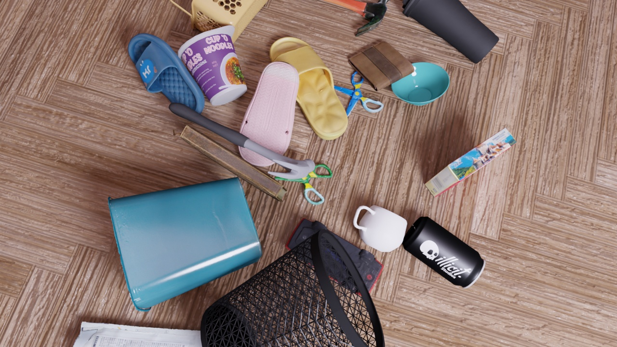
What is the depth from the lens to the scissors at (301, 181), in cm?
91.5
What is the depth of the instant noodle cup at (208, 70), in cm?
92.4
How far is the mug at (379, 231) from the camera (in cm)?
86.1
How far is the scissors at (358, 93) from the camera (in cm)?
98.6
